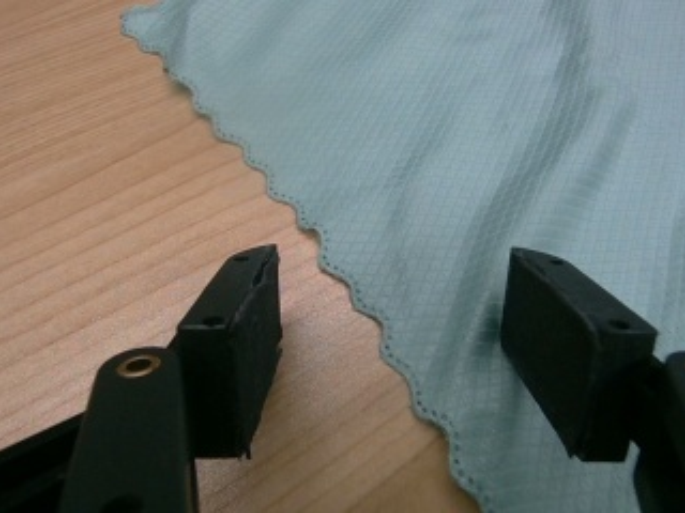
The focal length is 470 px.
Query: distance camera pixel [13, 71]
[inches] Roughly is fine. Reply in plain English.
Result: The distance between the lens and pixel [13, 71] is 6 in.
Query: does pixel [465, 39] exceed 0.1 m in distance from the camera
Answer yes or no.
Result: Yes
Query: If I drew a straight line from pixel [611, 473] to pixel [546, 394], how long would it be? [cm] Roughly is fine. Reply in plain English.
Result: Measured point to point, pixel [611, 473] and pixel [546, 394] are 3 cm apart.
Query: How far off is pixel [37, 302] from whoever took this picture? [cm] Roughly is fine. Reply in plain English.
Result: Relative to the camera, pixel [37, 302] sits at a depth of 11 cm.
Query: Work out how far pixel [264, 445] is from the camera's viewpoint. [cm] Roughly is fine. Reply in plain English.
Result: From the lens, pixel [264, 445] is about 10 cm away.
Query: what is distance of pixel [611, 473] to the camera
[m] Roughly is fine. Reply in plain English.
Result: Measured from the camera, pixel [611, 473] is 0.09 m away.
